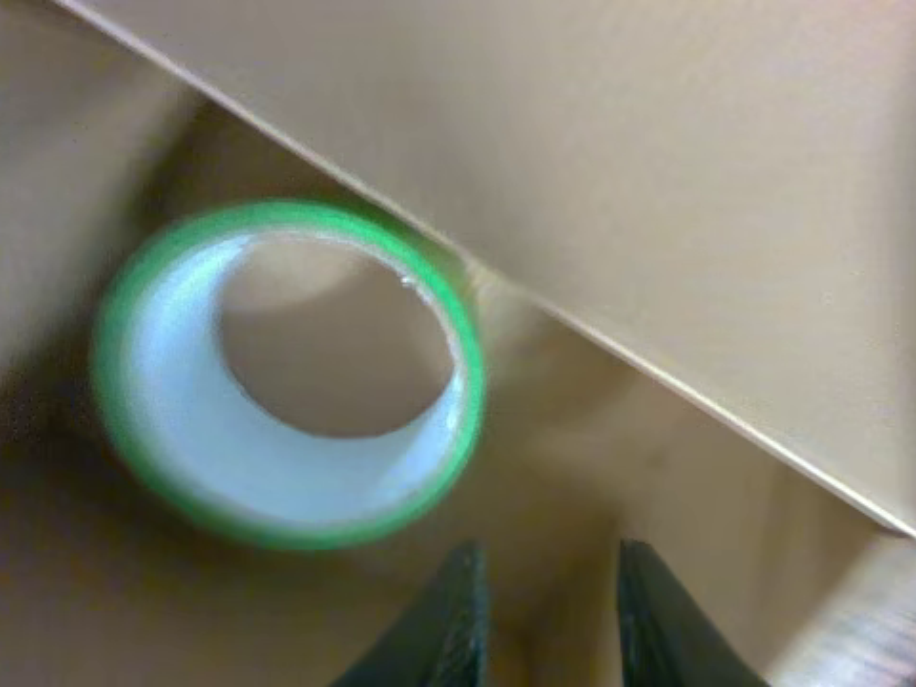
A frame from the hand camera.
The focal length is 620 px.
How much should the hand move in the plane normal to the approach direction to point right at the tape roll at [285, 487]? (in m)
Move 0.079 m to the left and 0.043 m down.
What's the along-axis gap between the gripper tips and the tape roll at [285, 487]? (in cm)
Around 7.5 cm to go.
